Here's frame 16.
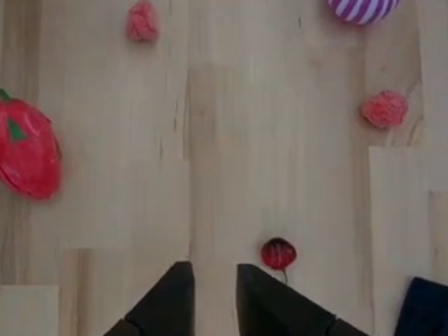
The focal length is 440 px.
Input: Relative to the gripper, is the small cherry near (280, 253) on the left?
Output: Nope
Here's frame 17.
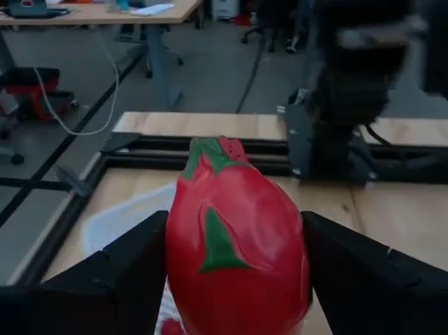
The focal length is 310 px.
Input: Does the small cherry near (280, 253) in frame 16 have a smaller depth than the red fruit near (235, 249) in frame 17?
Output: Nope
